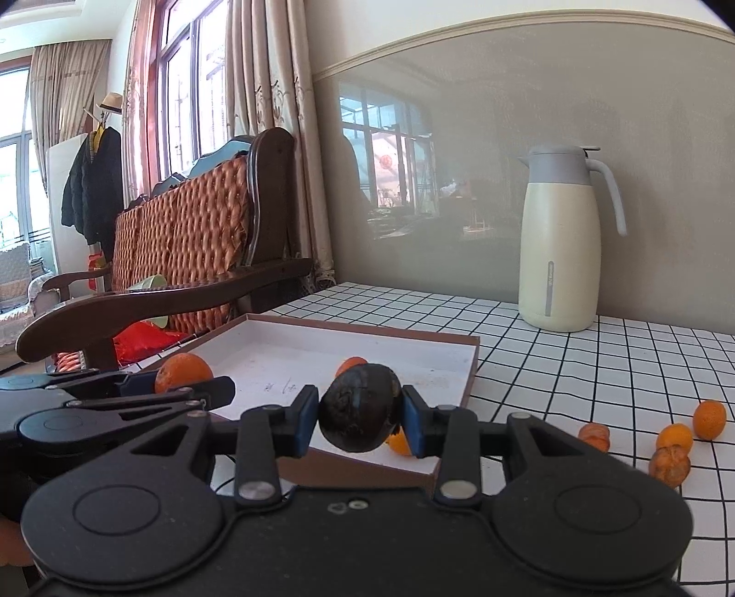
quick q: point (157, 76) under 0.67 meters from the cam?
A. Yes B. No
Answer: B
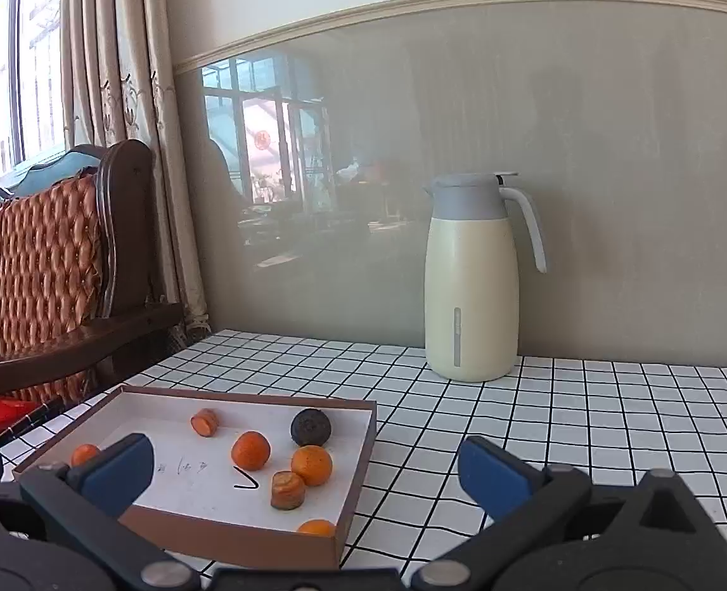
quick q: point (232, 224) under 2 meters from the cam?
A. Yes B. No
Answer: A
